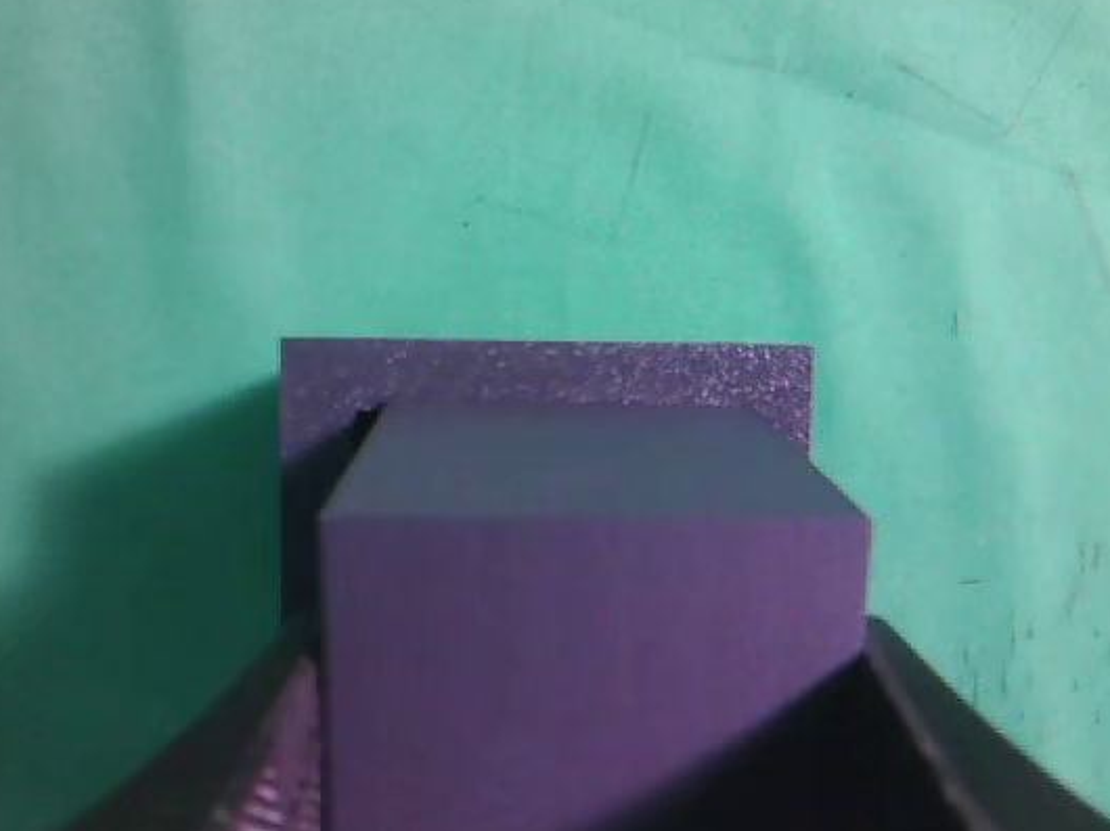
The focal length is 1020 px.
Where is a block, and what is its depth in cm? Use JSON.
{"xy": [581, 593], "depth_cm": 9.4}
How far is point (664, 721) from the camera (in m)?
0.097
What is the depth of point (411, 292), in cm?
23.5
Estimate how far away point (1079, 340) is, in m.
0.237
